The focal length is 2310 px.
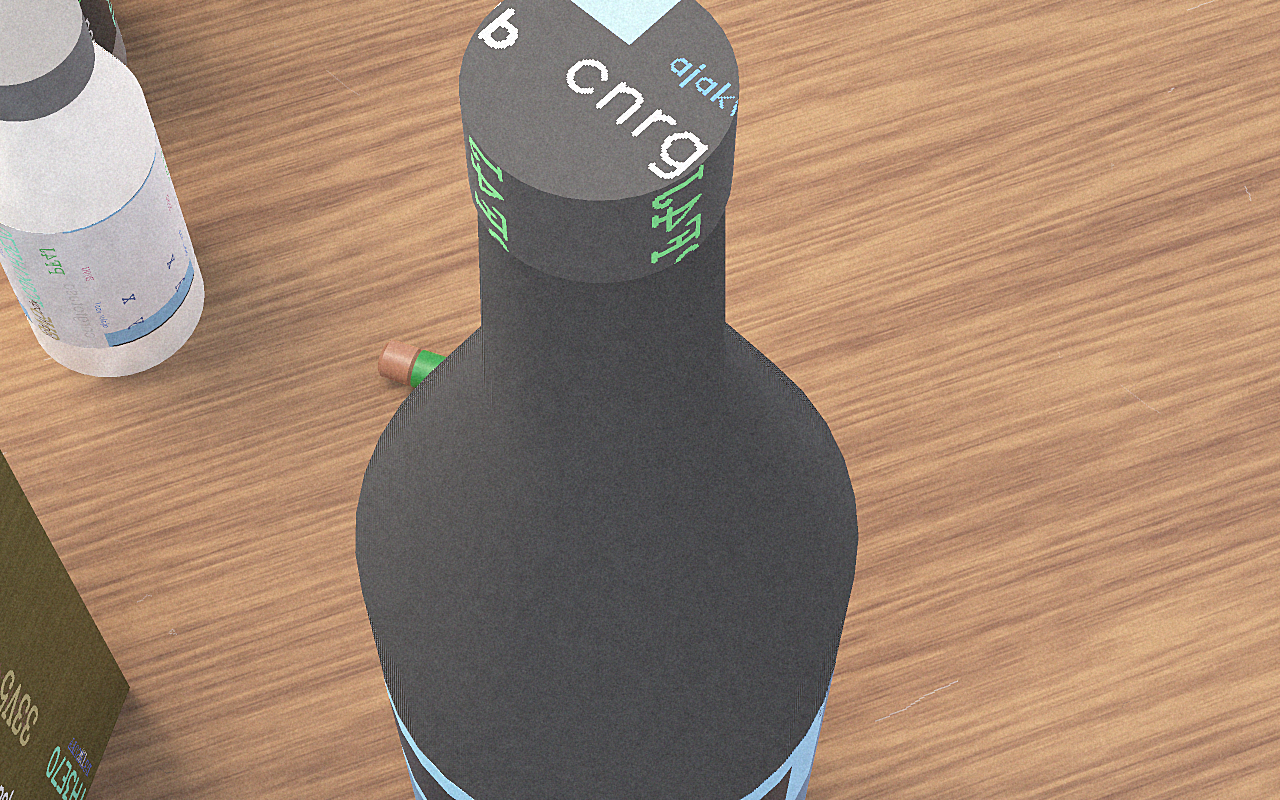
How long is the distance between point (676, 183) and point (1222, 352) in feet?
1.19

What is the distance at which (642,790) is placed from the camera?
0.34 meters

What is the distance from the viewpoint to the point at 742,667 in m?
0.33

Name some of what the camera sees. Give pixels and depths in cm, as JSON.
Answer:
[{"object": "bottle", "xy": [605, 451], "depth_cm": 29.1}]

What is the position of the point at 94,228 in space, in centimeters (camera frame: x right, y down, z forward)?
(-12.1, -3.8, 51.3)

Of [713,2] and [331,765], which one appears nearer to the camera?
[331,765]

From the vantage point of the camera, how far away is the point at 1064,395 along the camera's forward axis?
1.869 ft

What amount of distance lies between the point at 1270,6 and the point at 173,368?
0.31 m

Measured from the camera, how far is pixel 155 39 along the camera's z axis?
61.7 cm

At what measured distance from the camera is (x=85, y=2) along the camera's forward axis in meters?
0.57

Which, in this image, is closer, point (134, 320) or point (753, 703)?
point (753, 703)

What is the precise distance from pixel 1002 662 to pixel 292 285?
0.20 m

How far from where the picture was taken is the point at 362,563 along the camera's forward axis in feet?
1.13

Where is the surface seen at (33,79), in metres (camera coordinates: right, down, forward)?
(-0.124, -0.066, 0.473)

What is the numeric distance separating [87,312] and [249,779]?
0.379 feet

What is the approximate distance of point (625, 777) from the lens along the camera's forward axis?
1.106 feet

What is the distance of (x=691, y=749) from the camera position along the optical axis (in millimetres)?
333

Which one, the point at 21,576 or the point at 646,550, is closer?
the point at 646,550
